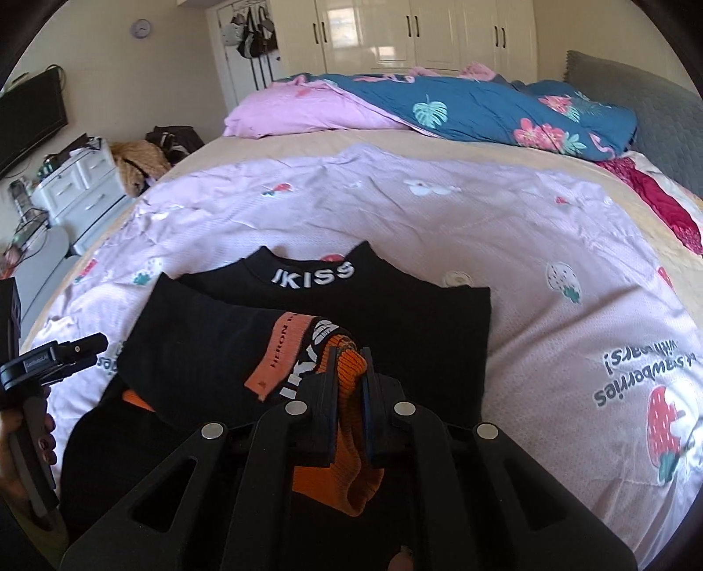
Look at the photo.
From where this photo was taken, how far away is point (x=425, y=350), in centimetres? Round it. The camera sees point (x=425, y=350) at a depth of 21 centimetres.
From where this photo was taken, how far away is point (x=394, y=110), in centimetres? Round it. The camera sees point (x=394, y=110) at a depth of 75 centimetres.
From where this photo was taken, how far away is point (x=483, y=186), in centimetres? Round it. The camera sees point (x=483, y=186) at a depth of 41 centimetres.
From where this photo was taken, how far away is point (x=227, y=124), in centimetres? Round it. The camera sees point (x=227, y=124) at a depth of 96 centimetres.
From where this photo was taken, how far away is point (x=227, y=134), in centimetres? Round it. The camera sees point (x=227, y=134) at a depth of 111 centimetres.
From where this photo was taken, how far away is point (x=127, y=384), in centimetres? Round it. The camera sees point (x=127, y=384) at a depth of 21 centimetres.
